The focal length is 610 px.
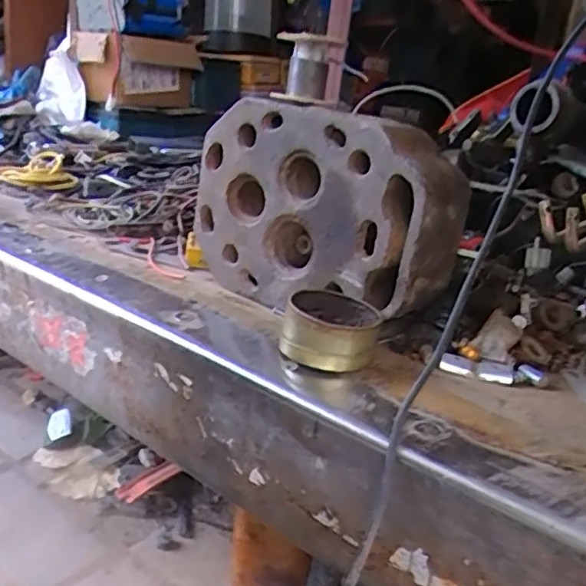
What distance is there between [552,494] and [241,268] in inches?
11.78

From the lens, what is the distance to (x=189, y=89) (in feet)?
3.86

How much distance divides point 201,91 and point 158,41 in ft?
0.43

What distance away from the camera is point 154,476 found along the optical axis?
0.74 meters

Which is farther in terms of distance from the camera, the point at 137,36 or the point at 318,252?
the point at 137,36

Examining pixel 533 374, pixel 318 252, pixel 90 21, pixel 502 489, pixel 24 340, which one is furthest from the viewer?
pixel 90 21

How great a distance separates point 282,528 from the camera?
0.40 m

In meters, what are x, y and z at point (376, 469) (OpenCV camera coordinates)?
(0.048, 0.100, 0.347)

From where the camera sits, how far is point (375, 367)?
1.381 ft

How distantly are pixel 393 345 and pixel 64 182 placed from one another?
0.55 meters

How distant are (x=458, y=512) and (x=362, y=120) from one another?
0.857ft

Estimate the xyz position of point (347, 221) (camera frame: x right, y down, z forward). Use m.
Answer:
(0.040, -0.052, 0.445)

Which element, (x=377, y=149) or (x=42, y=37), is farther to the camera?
(x=42, y=37)

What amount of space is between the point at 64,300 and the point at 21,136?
554 mm

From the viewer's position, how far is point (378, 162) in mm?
418

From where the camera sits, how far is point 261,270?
0.50 m

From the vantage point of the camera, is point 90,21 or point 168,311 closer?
point 168,311

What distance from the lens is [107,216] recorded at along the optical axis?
2.242 ft

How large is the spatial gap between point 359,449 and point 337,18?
404 mm

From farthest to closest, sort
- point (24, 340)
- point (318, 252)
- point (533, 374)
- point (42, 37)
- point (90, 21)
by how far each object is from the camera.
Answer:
point (42, 37) → point (90, 21) → point (24, 340) → point (318, 252) → point (533, 374)

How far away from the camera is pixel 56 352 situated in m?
0.54

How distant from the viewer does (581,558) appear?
0.28 m

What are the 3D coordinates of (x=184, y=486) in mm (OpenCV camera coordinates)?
(-136, 242, 767)
